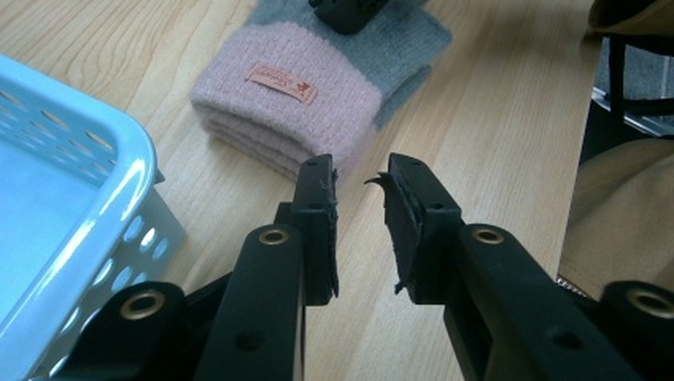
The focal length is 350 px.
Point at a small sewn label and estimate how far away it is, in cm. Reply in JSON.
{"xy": [266, 75], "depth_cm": 15.4}
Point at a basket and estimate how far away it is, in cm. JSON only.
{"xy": [92, 234], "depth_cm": 8.0}
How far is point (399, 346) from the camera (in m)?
0.158
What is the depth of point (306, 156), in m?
0.158
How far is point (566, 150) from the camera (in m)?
0.215
